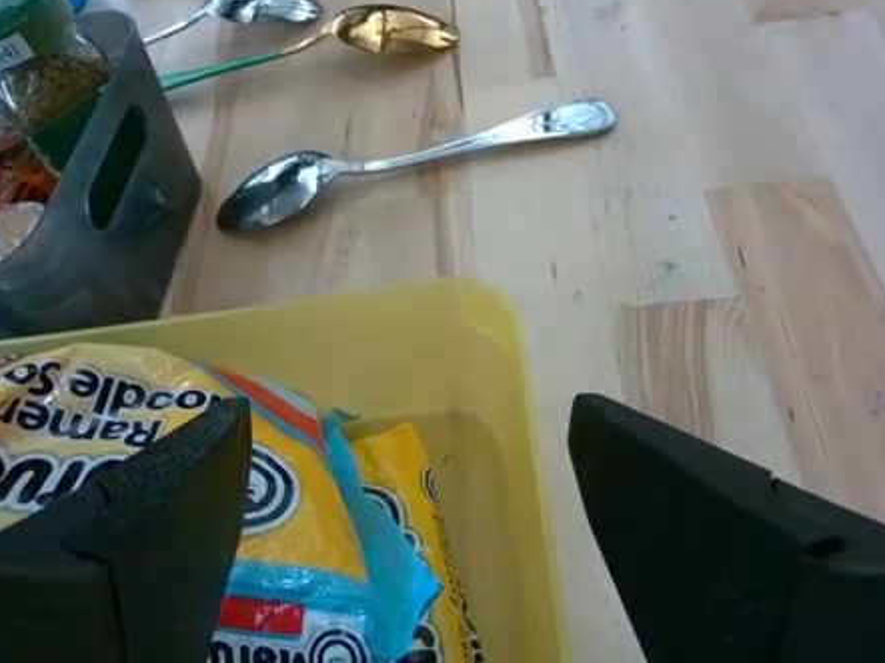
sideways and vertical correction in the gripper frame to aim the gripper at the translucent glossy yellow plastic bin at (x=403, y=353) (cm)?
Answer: right by 0.4, then down by 2.4
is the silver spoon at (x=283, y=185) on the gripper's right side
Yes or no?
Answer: no
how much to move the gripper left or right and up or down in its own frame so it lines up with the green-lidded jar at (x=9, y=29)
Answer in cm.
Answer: left by 12.8, then up by 7.0
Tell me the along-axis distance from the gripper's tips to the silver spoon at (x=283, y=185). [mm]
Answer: 196
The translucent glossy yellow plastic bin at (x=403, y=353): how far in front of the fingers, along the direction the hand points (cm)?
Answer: 8.3
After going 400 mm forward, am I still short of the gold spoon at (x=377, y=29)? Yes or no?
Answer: no
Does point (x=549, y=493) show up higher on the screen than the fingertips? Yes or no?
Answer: no
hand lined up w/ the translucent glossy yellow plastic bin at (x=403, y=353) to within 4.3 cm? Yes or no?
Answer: yes
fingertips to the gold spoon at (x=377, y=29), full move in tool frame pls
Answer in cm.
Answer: right by 0.1, then up by 7.7, then forward by 26.3
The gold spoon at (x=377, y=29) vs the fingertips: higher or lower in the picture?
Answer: higher
